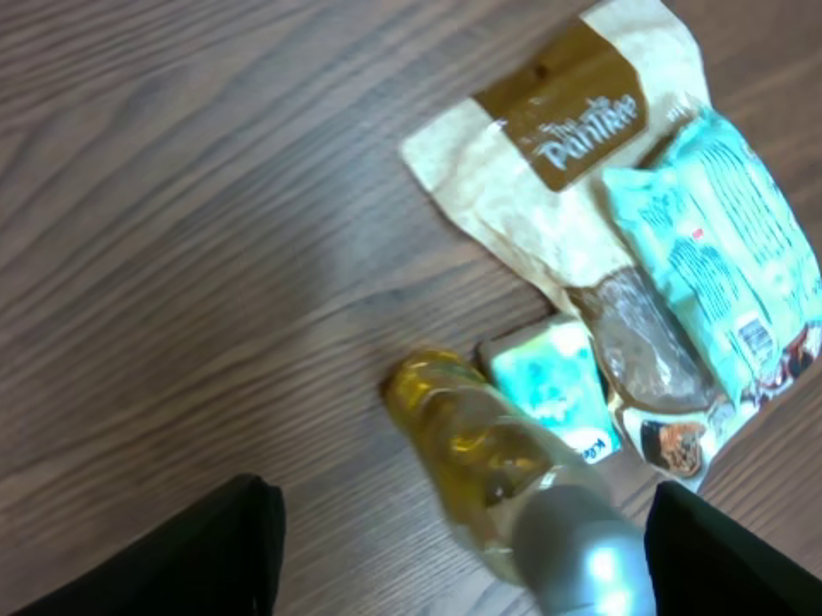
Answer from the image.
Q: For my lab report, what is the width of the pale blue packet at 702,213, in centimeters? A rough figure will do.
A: I'd estimate 7 centimeters.
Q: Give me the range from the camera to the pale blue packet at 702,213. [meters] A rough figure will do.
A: Approximately 0.25 meters.
